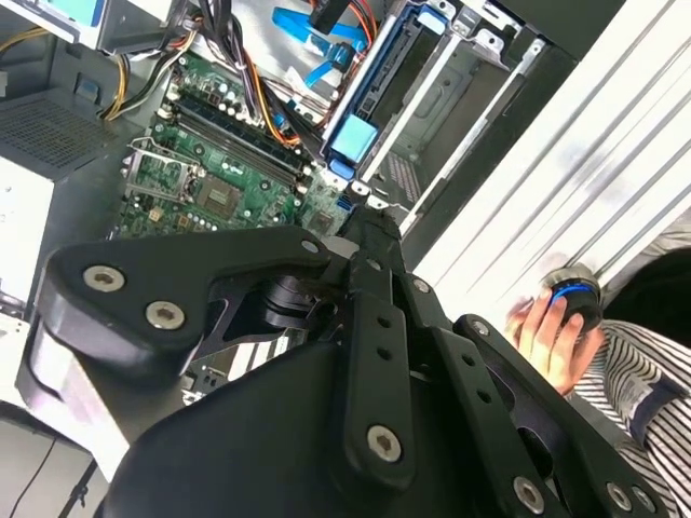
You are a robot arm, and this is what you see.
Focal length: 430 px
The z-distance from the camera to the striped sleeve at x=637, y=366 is 670 millimeters.
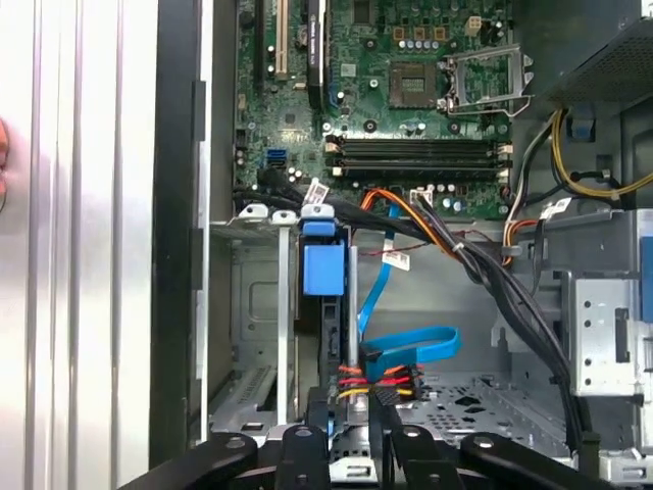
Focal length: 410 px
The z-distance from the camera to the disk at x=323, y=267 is 215 millimeters.
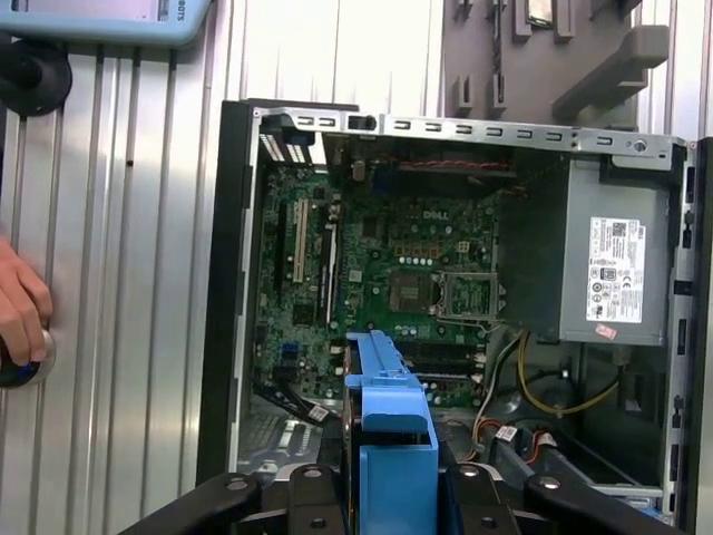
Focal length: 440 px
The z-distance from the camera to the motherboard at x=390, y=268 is 468 millimeters.
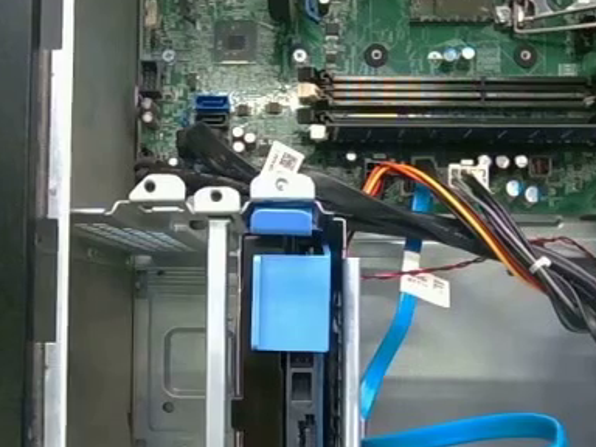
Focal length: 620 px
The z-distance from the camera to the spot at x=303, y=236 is 170 millimeters.
